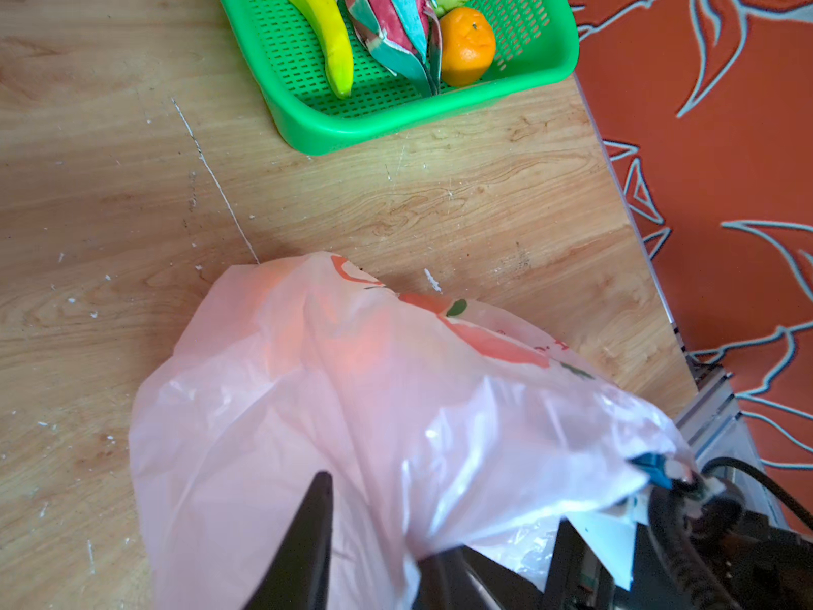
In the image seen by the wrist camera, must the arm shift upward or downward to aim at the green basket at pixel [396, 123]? Up.
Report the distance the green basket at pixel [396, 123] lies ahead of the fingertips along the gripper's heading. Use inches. Roughly 9.4 in.
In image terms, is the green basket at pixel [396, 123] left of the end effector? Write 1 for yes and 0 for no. 0
